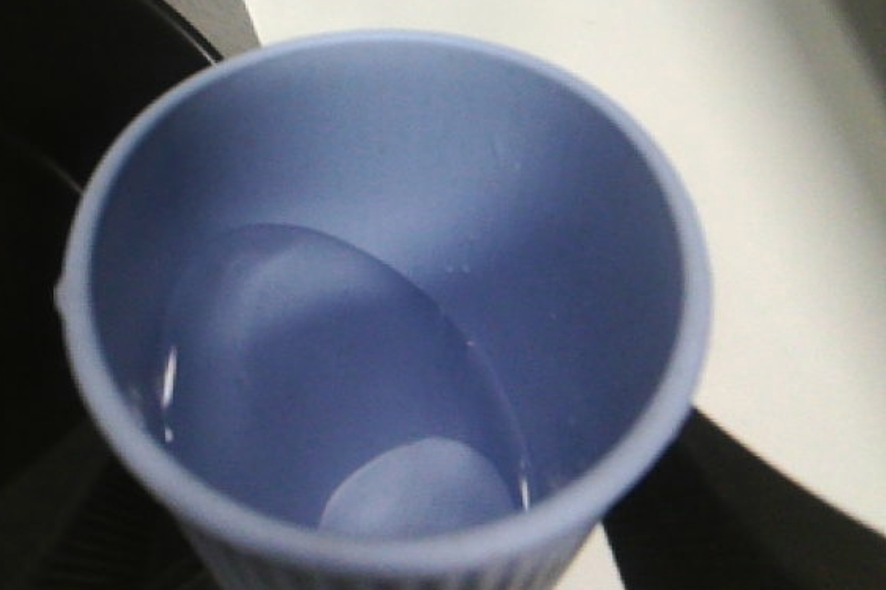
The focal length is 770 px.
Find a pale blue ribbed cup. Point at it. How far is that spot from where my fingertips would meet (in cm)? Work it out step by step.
Where the fingertips would meet: pixel (393, 425), depth ≈ 11.7 cm
Pale blue ribbed cup: pixel (454, 158), depth ≈ 15.6 cm
Forward = object depth − fingertip depth = 15.6 − 11.7 = 3.9 cm
Right of the fingertips ≈ 1.3 cm
Down from the fingertips ≈ -4.4 cm
Total distance = √(forward² + right² + down²) = √(3.9² + 1.3² + (-4.4)²) = 6.0 cm
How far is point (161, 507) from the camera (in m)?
0.103
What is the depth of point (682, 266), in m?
0.109
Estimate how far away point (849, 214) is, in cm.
31.5
